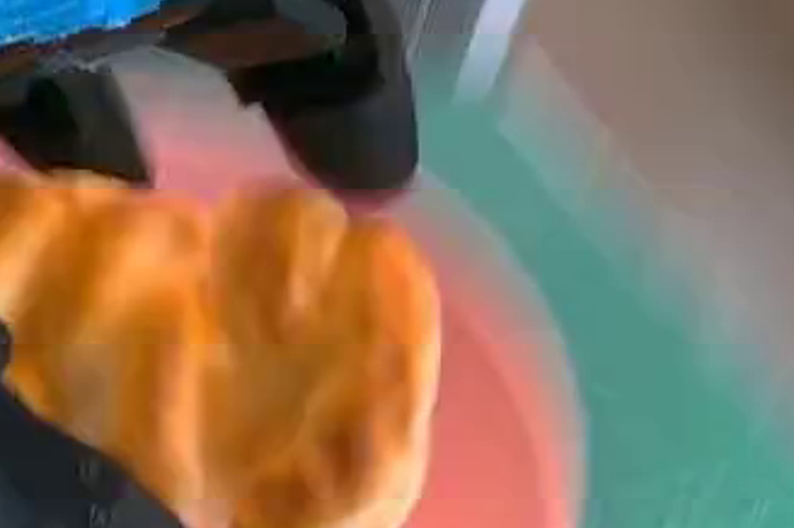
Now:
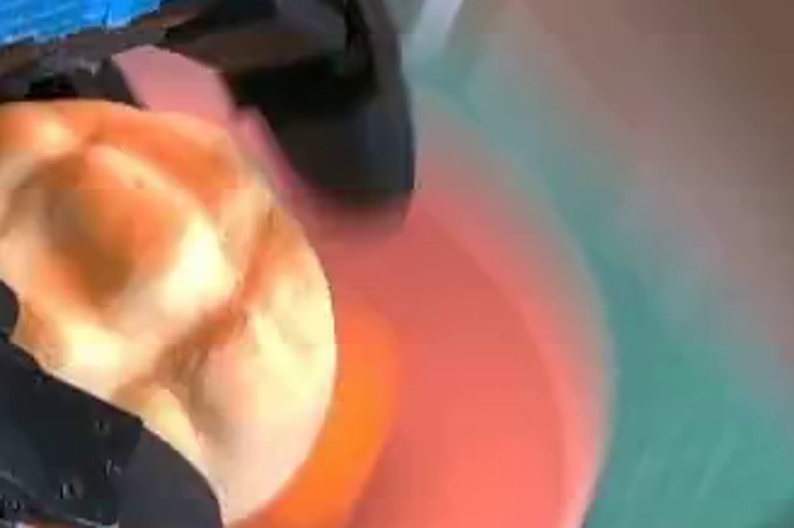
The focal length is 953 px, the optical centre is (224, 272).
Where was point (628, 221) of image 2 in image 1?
[654, 268]
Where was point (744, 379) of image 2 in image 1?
[778, 441]
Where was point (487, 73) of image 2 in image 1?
[508, 112]
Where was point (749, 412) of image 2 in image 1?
[783, 479]
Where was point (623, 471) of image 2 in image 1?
out of view
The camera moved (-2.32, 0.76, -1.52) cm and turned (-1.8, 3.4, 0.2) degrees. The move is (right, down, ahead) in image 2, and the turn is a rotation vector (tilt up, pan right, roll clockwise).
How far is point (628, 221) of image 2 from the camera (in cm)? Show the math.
Match in image 1: (654, 268)
Lens distortion: small
Corrected for the turn = (654, 268) rotated by (1.8, -3.4, -0.2) degrees = (588, 237)
Parallax in x = 588 - 628 = -40 px
Pixels from centre = 588 - 224 = 364 px
Depth = (focal length * move right - pixels from centre * move ahead) / parallax = (953 * (-2.32) - 364 * (-1.52)) / (-40) = (-2210.96 - (-553.28)) / (-40) = -1657.68 / (-40) = 41.4 cm
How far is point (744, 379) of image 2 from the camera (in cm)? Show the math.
Match in image 1: (778, 441)
Lens distortion: small
Corrected for the turn = (778, 441) rotated by (1.8, -3.4, -0.2) degrees = (703, 404)
Parallax in x = 703 - 744 = -41 px
Pixels from centre = 703 - 224 = 479 px
Depth = (focal length * move right - pixels from centre * move ahead) / parallax = (953 * (-2.32) - 479 * (-1.52)) / (-41) = (-2210.96 - (-728.08)) / (-41) = -1482.88 / (-41) = 36.2 cm
